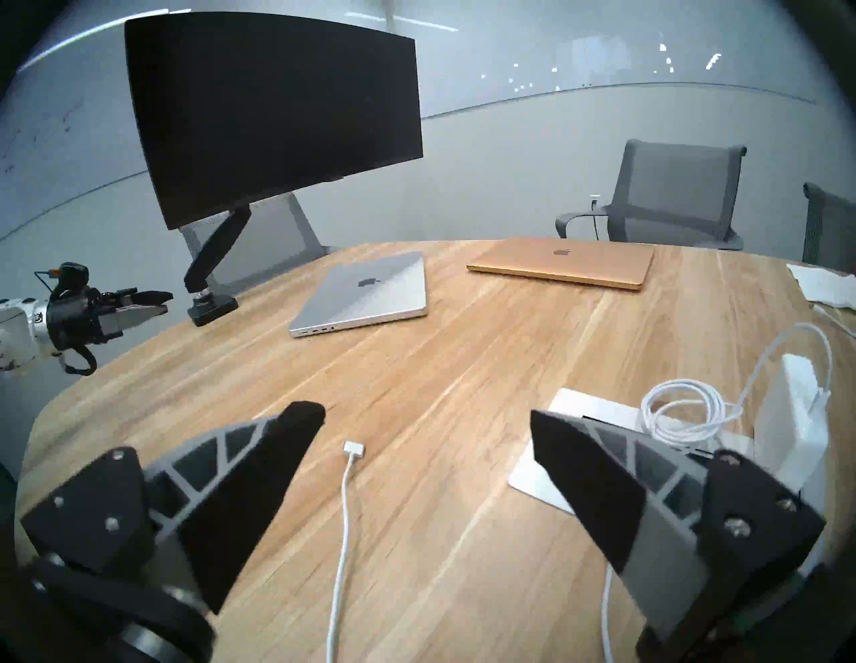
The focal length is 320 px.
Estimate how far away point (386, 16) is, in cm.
226.7
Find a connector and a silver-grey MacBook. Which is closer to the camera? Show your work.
Connector: at (352, 447), depth ≈ 28.2 cm
Silver-grey MacBook: at (385, 288), depth ≈ 57.9 cm
Compare the depths: 28.2 < 57.9
Closer to the camera: connector
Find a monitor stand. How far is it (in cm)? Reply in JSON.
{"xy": [209, 307], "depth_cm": 66.4}
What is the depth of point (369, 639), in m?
0.16
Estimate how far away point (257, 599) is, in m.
0.18
